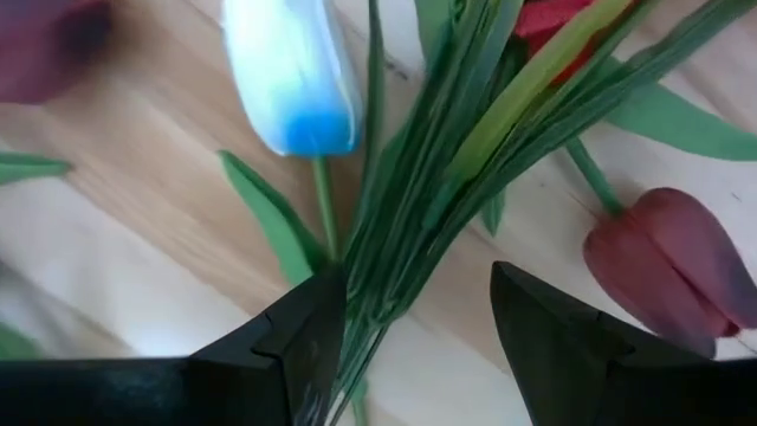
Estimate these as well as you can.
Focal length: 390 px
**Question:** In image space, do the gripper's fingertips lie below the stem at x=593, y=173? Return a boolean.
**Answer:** true

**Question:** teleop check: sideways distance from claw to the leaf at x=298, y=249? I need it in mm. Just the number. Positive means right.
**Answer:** -40

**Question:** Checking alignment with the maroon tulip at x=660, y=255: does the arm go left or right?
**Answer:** right

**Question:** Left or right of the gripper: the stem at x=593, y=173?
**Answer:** right

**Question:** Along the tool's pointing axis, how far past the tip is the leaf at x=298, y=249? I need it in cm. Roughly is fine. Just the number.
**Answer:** 2

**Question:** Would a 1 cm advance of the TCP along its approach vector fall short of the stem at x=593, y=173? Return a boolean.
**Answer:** true

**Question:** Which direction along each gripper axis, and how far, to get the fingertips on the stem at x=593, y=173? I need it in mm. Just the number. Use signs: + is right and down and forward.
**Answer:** (56, -24, 24)

